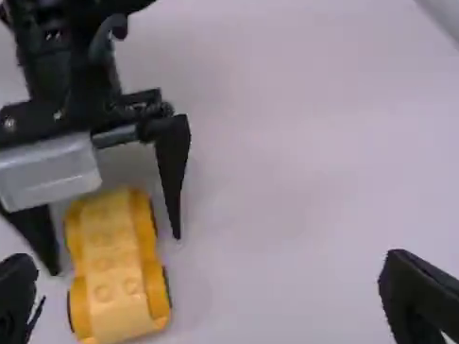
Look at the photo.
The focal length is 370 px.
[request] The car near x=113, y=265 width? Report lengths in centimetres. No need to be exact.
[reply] about 5 centimetres
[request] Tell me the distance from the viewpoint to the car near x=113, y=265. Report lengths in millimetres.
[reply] about 218 millimetres
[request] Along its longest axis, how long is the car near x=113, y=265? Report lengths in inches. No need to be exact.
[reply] about 4 inches
